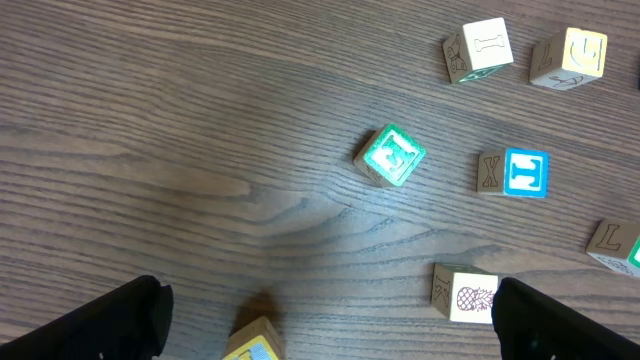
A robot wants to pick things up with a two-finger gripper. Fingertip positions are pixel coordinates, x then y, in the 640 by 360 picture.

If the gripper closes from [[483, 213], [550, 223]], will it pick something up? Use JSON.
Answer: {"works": false, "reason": "slips"}

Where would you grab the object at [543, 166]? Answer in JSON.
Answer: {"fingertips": [[495, 140], [504, 209]]}

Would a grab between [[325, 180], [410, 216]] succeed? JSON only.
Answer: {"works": false, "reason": "slips"}

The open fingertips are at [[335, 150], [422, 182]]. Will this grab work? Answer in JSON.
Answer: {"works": true}

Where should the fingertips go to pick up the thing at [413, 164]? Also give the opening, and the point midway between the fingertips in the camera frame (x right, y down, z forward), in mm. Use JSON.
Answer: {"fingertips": [[352, 133], [411, 183]], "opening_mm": 54, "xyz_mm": [42, -16, 224]}

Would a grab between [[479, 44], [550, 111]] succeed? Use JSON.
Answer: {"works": false, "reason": "slips"}

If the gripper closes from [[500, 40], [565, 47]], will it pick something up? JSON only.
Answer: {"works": false, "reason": "finger_hits_object"}

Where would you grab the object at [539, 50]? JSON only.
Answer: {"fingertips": [[548, 24], [563, 107]]}

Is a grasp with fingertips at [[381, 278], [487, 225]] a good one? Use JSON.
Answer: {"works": false, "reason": "slips"}

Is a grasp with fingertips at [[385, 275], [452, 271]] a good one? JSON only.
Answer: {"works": false, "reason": "finger_hits_object"}

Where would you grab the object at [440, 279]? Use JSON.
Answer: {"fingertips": [[425, 334], [480, 241]]}

